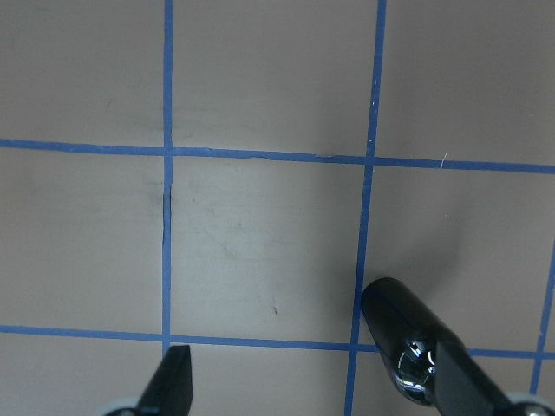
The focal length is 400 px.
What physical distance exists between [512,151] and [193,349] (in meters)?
0.464

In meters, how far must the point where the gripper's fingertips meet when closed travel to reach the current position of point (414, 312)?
0.268

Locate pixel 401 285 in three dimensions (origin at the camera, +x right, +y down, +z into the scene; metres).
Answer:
(0.142, 0.093, 0.477)

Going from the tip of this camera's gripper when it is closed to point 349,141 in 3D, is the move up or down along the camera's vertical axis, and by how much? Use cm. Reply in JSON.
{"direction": "up", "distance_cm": 13.6}

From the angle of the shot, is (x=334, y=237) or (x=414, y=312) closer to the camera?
(x=414, y=312)

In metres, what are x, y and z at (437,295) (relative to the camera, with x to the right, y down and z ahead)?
(0.196, 0.112, 0.504)

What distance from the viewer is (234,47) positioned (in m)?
0.461

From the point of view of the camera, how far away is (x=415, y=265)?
19.62 inches

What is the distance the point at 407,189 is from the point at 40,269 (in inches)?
18.33

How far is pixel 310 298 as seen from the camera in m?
0.506

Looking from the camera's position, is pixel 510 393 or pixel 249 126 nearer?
pixel 249 126

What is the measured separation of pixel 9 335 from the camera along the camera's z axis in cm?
51.6

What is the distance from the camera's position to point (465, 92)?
0.466 metres

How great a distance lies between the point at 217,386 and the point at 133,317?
14.1 cm

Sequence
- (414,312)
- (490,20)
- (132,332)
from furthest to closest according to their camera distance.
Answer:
(132,332)
(490,20)
(414,312)

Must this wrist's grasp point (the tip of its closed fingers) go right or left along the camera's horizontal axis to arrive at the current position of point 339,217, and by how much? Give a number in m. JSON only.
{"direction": "right", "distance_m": 0.059}

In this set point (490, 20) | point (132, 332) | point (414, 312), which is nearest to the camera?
point (414, 312)

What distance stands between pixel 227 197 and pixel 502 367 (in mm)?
416

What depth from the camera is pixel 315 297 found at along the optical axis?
1.659 ft

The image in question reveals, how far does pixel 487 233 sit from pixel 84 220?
495 mm

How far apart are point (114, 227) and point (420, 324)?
36.5 cm

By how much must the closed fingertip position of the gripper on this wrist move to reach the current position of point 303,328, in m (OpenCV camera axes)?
(0.016, 0.096, 0.351)

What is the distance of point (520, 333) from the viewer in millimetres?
510

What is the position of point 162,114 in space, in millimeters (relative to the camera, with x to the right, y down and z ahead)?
(-140, -109, 473)

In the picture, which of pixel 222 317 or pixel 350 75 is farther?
pixel 222 317

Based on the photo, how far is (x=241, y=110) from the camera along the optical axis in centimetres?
47.1

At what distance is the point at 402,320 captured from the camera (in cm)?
38.7
